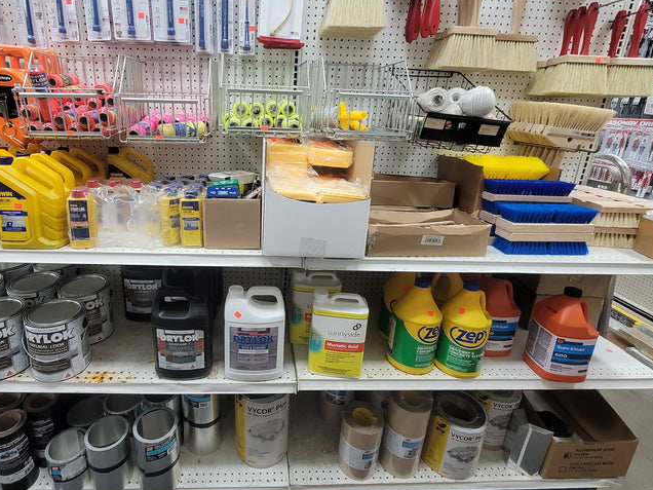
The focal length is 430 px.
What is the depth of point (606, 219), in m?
1.320
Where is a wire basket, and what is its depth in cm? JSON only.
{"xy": [70, 98], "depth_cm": 122.1}
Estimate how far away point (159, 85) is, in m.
1.514
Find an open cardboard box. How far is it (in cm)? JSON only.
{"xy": [425, 233], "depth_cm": 120.6}
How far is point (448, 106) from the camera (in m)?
1.284
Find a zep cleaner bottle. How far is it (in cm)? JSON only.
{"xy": [463, 332], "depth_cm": 130.8}
